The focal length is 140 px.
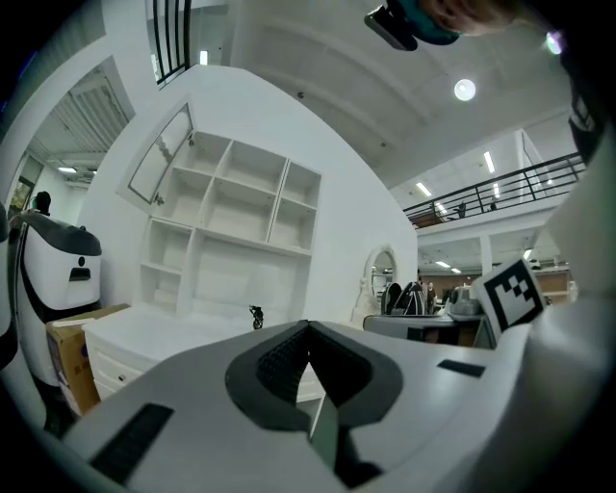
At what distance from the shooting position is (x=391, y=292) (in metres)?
0.86

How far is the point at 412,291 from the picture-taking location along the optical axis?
75.1 cm
